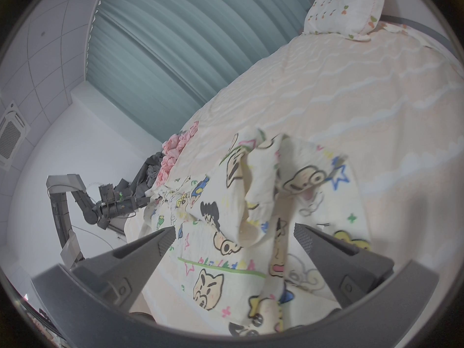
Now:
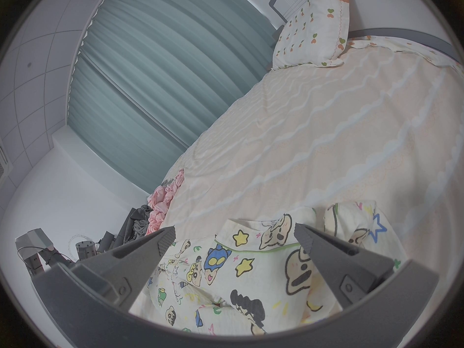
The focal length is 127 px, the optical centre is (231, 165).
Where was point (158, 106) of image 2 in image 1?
[180, 59]
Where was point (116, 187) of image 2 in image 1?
[134, 138]
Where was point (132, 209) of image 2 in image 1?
[148, 157]
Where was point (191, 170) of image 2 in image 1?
[205, 121]
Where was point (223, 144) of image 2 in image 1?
[237, 99]
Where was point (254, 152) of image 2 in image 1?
[261, 105]
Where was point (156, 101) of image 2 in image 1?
[177, 54]
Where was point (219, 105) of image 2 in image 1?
[242, 62]
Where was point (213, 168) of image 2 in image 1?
[224, 119]
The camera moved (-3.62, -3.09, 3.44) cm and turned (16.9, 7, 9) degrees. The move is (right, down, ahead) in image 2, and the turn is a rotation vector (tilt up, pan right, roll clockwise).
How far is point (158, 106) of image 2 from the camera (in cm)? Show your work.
Same point in image 1: (180, 59)
Lens distortion: too large to triangulate
Depth by eye ≈ 131.4 cm
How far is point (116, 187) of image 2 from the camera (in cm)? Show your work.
Same point in image 1: (134, 138)
Lens distortion: too large to triangulate
Depth by eye ≈ 192.1 cm
